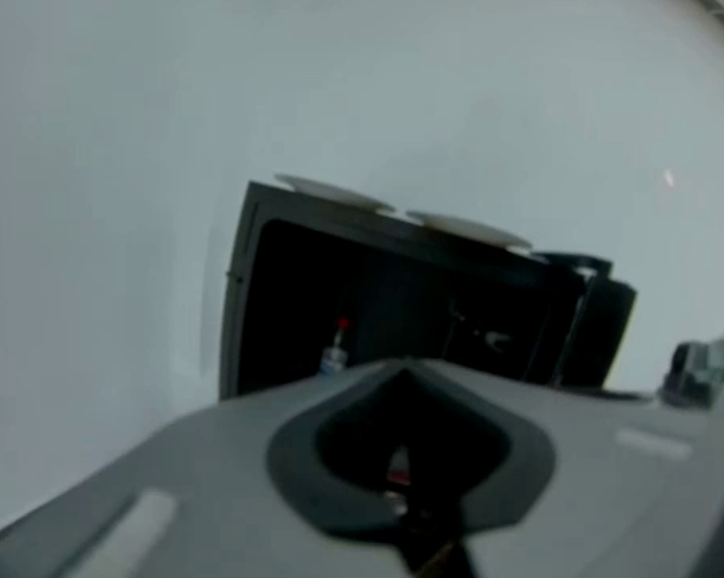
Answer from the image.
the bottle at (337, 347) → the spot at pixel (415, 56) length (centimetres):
78.1
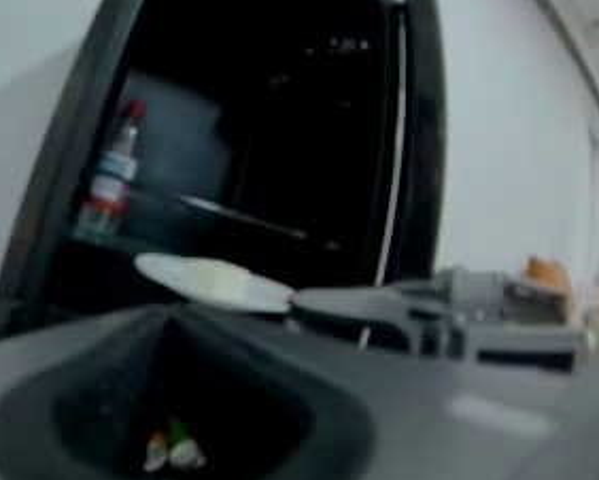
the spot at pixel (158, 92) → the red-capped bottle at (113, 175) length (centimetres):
19.3
